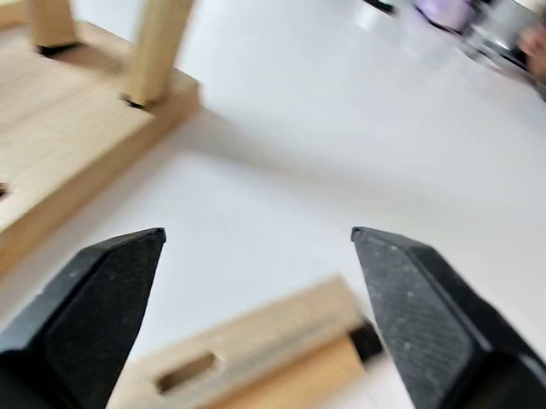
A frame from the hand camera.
Prompt: What distance separates the point at <413, 275> from the camera? Roughly is fine.
Response: roughly 6 cm

Prompt: Is the distance from the camera to the point at <398, 273> smaller than the distance from the camera to the point at <53, 115>? (Y/N)
Response: Y

Prompt: How much greater is the camera distance to the point at <171, 89> than to the point at <441, 278>? Roughly is fine.
Response: roughly 14 cm

Prompt: What's the distance from my viewpoint to the point at <145, 75>? Roughly is fine.
Response: roughly 17 cm

Prompt: how far between the point at <398, 273> and the point at <132, 270>
Roughly is fine.
Response: roughly 8 cm

Prompt: I need the actual distance from the point at <145, 75> to the point at <413, 275>, not the on-screen one. Roughly is fine.
Response: roughly 19 cm

Prompt: From the camera, how far is the point at <132, 270>? Roughly is fine.
Response: roughly 8 cm

